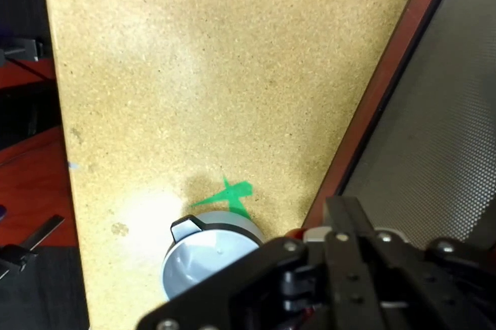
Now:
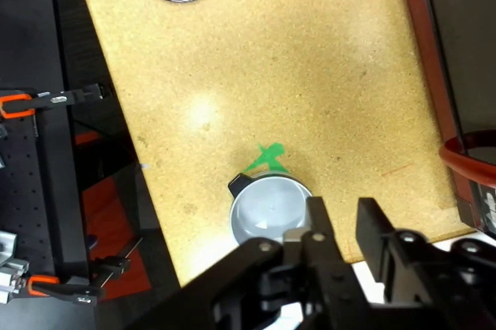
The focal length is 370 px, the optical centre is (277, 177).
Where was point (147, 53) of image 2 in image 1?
[108, 26]
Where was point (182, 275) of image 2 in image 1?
[93, 299]
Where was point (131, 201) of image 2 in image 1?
hidden
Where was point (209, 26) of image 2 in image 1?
[201, 18]
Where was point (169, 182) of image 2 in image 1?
[100, 192]
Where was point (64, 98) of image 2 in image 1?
out of view
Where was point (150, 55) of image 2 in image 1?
[111, 30]
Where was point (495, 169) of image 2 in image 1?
out of view
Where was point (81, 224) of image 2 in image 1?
out of view
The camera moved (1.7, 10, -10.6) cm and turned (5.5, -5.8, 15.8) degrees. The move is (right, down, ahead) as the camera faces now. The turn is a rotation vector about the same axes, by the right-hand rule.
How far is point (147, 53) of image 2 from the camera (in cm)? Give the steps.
Same point in image 1: (108, 26)
Lens distortion: small
Without the rotation = (108, 26) rotated by (-5.5, 5.8, -15.8) degrees = (128, 114)
Shift in y = 114 - 53 = 61 px
Pixels from centre = 114 - 177 = -63 px
Depth = (focal length · move down - pixels from centre · move ahead) / shift = (370 · 10 - (-63) · (-10.6)) / 61 = (3700 - 667.8) / 61 = 3032.2 / 61 = 49.7 cm
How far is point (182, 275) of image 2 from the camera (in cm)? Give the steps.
Same point in image 1: (93, 299)
Lens distortion: small
Without the rotation = (93, 299) rotated by (-5.5, 5.8, -15.8) degrees = (175, 375)
Shift in y = 375 - 275 = 100 px
Pixels from centre = 375 - 177 = 198 px
Depth = (focal length · move down - pixels from centre · move ahead) / shift = (370 · 10 - 198 · (-10.6)) / 100 = (3700 - (-2098.8)) / 100 = 5798.8 / 100 = 58.0 cm
